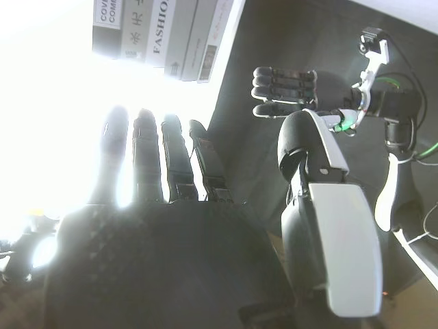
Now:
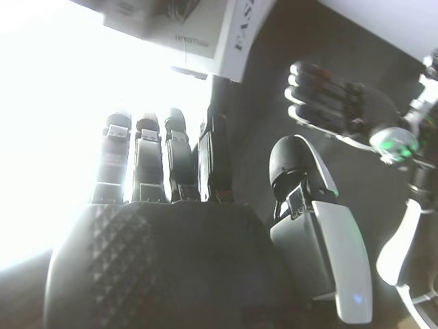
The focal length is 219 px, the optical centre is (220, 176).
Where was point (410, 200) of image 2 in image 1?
[390, 155]
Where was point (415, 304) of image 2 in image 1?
[410, 244]
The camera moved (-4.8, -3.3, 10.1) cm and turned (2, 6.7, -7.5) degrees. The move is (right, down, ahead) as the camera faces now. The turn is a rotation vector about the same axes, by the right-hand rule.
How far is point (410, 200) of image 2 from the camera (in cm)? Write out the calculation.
Match in image 1: (390, 155)
Lens distortion: too large to triangulate
Depth by eye ≈ 39.7 cm
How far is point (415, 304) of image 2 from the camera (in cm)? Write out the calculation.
Match in image 1: (410, 244)
Lens distortion: too large to triangulate
Depth by eye ≈ 42.5 cm
